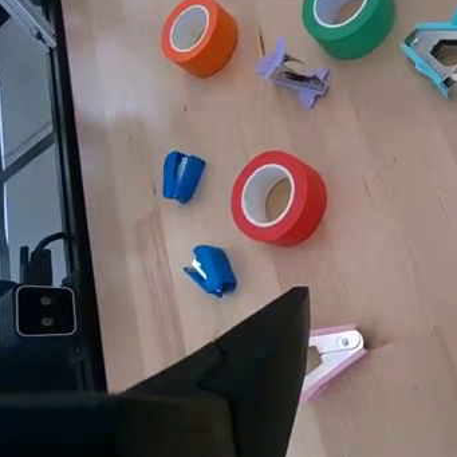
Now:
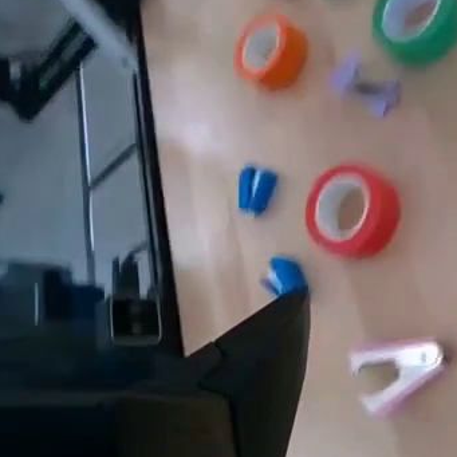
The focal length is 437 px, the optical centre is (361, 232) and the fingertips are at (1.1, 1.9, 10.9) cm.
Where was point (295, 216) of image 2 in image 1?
[221, 204]
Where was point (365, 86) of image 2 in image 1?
[294, 74]
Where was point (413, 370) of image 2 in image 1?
[334, 356]
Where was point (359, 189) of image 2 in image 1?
[286, 178]
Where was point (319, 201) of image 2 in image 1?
[245, 189]
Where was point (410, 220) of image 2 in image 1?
[335, 209]
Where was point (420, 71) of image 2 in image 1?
[349, 63]
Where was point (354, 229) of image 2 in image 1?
[280, 218]
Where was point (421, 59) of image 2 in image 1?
[350, 51]
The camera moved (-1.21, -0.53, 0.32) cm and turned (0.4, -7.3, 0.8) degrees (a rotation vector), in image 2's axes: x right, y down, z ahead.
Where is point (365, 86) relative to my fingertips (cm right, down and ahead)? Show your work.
Match in image 1: (294, 74)
Lens distortion: small
With the camera's turn undone = (294, 74) rotated by (-0.4, 7.3, -0.8) degrees = (348, 80)
Parallax in x = 348 − 365 = -17 px
Pixels from centre = 348 − 361 = -13 px
Depth = (focal length × move right − pixels from centre × move ahead) ÷ parallax = (437 × (-1.21) − (-13) × 0.32) ÷ (-17) = (-528.77 − (-4.16)) ÷ (-17) = -524.61 ÷ (-17) = 30.9 cm
Right of the camera = (x − centre x) × depth ÷ focal length = (365 − 361) × 30.9 ÷ 437 = 0.3 cm
Down from the camera = (y − centre y) × depth ÷ focal length = (86 − 232) × 30.9 ÷ 437 = -10.3 cm
From the fingertips = (right, down, depth) − fingertips = (0.3, -10.3, 30.9) − (1.1, 1.9, 10.9) = (-0.8, -12.2, 20.0) cm
Between the fingers? no
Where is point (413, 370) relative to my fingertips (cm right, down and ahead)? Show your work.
Match in image 1: (334, 356)
Lens distortion: small
With the camera's turn undone = (334, 356) rotated by (-0.4, 7.3, -0.8) degrees = (392, 359)
Parallax in x = 392 − 413 = -21 px
Pixels from centre = 392 − 361 = 31 px
Depth = (focal length × move right − pixels from centre × move ahead) ÷ parallax = (437 × (-1.21) − 31 × 0.32) ÷ (-21) = (-528.77 − 9.92) ÷ (-21) = -538.69 ÷ (-21) = 25.7 cm
Right of the camera = (x − centre x) × depth ÷ focal length = (413 − 361) × 25.7 ÷ 437 = 3.1 cm
Down from the camera = (y − centre y) × depth ÷ focal length = (370 − 232) × 25.7 ÷ 437 = 8.1 cm
From the fingertips = (right, down, depth) − fingertips = (3.1, 8.1, 25.7) − (1.1, 1.9, 10.9) = (2.0, 6.2, 14.8) cm
Between the fingers? no
